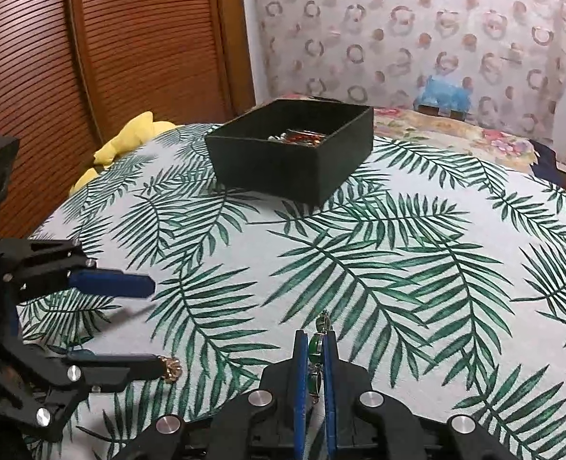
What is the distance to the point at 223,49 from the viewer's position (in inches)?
49.85

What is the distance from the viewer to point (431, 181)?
0.264 meters

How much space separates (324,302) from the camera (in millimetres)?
175

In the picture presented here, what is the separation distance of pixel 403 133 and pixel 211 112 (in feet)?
2.929

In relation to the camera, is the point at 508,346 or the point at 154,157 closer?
the point at 508,346

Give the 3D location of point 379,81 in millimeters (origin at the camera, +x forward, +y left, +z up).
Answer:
(1845, -653, 1085)

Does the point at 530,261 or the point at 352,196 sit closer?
the point at 530,261

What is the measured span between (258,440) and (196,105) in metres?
1.415

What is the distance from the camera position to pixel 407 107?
1.857 m

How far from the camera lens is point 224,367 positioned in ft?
0.492

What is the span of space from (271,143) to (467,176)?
0.675 ft

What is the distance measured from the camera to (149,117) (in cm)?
76.5

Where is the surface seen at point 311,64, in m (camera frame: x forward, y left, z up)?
(2.004, -0.185, 1.278)

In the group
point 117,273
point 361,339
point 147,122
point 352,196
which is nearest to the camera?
point 361,339

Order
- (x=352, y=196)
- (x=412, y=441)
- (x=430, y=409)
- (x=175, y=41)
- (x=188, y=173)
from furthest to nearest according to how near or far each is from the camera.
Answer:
(x=175, y=41)
(x=188, y=173)
(x=352, y=196)
(x=430, y=409)
(x=412, y=441)

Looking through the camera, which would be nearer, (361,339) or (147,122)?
(361,339)

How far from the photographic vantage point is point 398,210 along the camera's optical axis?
0.772 ft

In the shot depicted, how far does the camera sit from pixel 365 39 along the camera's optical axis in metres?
1.698

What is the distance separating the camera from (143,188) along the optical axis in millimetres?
347

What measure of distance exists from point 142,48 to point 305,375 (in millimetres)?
1263

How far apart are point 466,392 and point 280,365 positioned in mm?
102

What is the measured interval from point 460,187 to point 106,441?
355mm

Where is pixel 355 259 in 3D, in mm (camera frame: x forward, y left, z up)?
(199, -50, -20)
